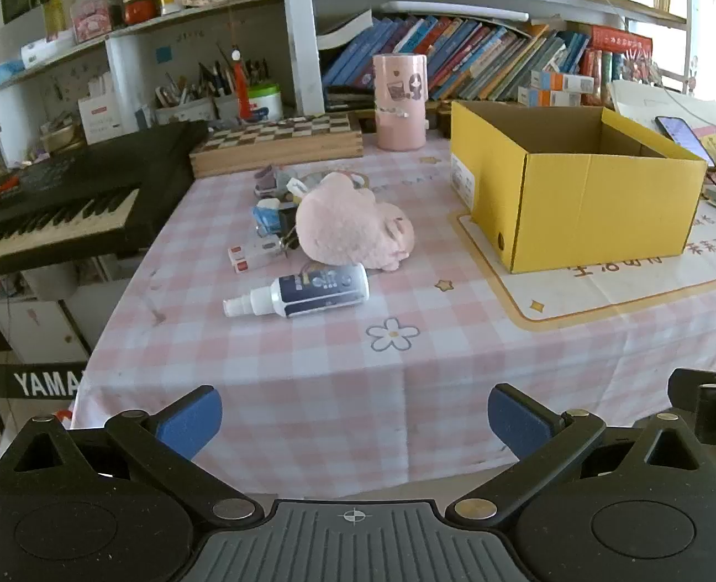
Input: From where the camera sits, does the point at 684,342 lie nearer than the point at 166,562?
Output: nope
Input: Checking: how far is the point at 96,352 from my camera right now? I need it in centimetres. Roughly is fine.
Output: 32 cm.
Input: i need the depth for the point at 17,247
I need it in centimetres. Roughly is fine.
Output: It's roughly 51 cm from the lens.
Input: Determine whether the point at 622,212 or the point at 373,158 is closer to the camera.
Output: The point at 622,212 is nearer the lens.
